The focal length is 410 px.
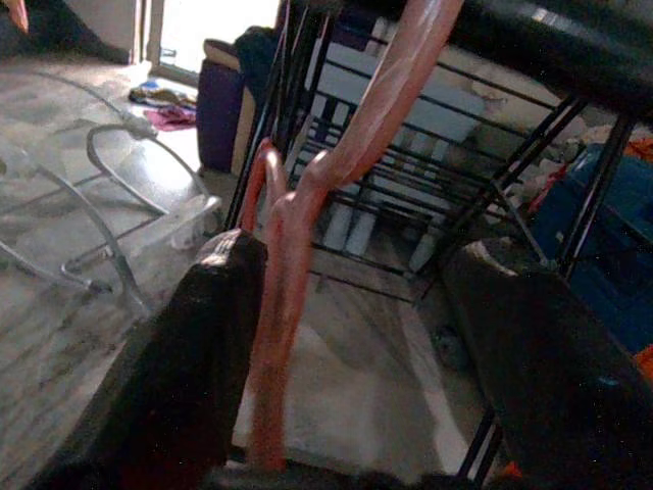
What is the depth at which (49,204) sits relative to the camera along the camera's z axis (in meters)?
1.167

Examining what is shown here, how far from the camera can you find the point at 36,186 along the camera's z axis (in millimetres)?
1210

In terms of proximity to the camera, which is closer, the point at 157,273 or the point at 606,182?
the point at 606,182

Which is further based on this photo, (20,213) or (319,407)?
(20,213)

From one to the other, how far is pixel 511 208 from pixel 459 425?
53.3cm

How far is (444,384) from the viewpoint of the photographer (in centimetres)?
109.7

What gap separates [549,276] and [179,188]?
1.459 meters

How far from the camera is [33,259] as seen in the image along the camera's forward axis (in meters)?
1.001

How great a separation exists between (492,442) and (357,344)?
409 millimetres

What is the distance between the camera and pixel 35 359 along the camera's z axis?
0.823 m

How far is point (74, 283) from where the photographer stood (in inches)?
38.73

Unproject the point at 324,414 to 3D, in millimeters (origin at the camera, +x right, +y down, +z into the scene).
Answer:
(-3, 381, 914)

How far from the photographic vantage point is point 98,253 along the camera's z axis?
107.6 cm

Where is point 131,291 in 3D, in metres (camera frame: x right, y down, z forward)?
(-0.422, 0.107, 0.894)

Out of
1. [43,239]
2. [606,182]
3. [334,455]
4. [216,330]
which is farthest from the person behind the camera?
[43,239]

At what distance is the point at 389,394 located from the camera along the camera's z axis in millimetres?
1010

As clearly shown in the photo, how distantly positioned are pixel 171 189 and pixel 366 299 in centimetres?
74.5
